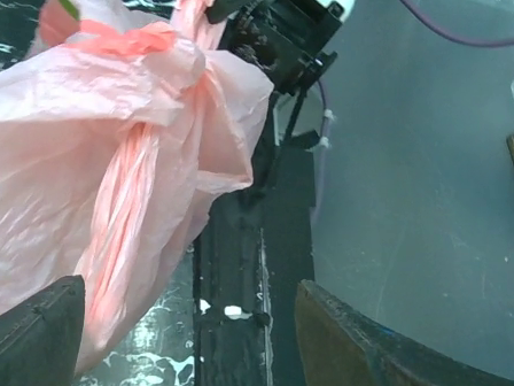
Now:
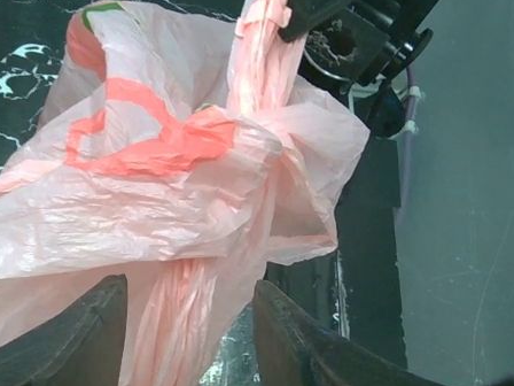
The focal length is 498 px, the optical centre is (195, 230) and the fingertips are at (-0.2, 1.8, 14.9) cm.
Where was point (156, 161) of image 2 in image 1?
[121, 44]
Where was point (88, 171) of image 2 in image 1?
[74, 49]
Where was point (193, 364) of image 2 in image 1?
[139, 212]
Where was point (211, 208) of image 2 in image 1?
[157, 91]
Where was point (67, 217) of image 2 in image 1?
[57, 79]
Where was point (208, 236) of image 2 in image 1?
[155, 104]
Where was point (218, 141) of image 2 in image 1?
[163, 41]
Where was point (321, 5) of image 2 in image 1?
out of view
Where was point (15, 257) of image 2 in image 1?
[15, 107]
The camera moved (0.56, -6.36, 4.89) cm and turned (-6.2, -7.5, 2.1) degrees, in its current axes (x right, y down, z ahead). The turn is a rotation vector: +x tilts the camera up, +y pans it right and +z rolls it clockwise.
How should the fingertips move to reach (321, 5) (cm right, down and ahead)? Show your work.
In image 1: out of view, so can't triangulate
Depth by eye ≈ 18.6 cm
Right of the camera = (x - centre x) · depth / focal length = (321 - 195) · 18.6 / 498 = 4.7 cm
Down from the camera = (y - centre y) · depth / focal length = (5 - 230) · 18.6 / 498 = -8.4 cm
From the fingertips = (right, down, depth) - fingertips = (4.7, -8.4, 18.6) - (-0.2, 1.8, 14.9) = (4.9, -10.2, 3.7) cm
Is that point where the fingertips would close? no
